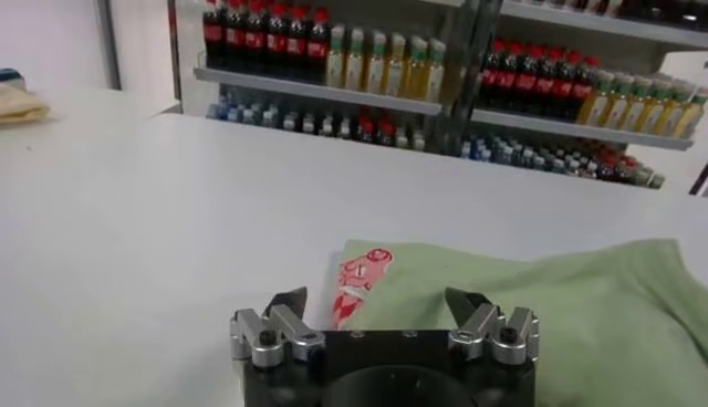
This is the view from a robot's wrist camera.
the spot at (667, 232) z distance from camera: 1.5 feet.
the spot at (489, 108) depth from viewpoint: 4.4 feet.
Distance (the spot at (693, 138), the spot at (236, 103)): 5.9 feet.
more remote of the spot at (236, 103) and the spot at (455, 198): The spot at (236, 103).
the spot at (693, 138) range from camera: 4.5 feet.
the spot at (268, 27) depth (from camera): 4.1 feet.
